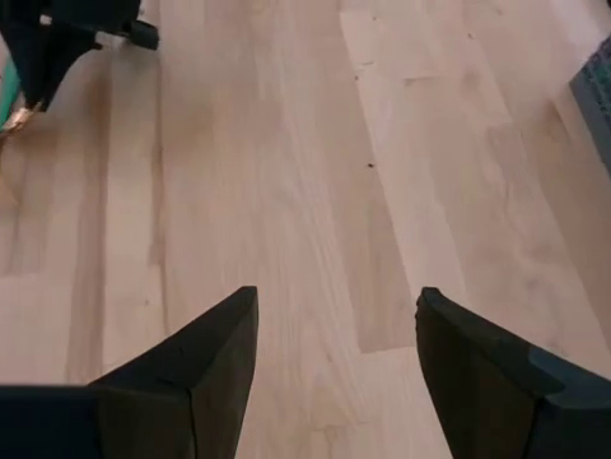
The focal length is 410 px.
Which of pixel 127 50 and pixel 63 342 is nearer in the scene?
pixel 63 342

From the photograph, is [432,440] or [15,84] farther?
[15,84]

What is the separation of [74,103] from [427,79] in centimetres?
34.4

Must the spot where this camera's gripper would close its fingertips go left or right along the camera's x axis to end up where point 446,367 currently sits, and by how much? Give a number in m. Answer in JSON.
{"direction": "right", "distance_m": 0.021}

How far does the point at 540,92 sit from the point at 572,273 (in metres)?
0.188

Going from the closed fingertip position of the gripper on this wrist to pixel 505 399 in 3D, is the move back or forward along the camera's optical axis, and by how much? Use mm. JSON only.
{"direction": "back", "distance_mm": 42}

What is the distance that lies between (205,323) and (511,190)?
35.0cm

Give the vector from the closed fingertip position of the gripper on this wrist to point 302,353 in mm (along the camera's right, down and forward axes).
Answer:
(-11, 72, 192)

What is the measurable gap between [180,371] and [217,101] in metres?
0.366

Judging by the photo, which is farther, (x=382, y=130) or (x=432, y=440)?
(x=382, y=130)

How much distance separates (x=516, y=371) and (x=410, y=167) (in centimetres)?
31.9

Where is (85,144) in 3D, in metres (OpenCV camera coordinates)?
(-0.200, -0.077, 0.367)

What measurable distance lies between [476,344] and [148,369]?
57 mm

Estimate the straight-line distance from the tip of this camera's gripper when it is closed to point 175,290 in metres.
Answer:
0.236

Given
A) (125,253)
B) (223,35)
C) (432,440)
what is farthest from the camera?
(223,35)

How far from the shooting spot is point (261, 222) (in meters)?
0.341

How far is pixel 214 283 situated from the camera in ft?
1.047

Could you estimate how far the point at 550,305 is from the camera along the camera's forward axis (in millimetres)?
322

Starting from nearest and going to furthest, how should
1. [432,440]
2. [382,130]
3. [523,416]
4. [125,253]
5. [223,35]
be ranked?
[523,416] < [432,440] < [125,253] < [382,130] < [223,35]

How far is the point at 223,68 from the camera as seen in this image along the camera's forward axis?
406 mm

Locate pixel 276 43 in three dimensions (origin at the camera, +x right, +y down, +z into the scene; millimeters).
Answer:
(-30, -191, 422)

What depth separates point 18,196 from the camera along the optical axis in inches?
13.55

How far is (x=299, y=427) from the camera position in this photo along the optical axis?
0.281 m

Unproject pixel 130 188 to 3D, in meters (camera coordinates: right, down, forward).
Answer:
(-0.152, -0.036, 0.350)

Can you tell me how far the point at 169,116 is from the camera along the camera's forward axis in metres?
0.381

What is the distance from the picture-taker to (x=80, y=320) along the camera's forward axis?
0.304 m

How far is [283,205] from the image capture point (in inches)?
13.70
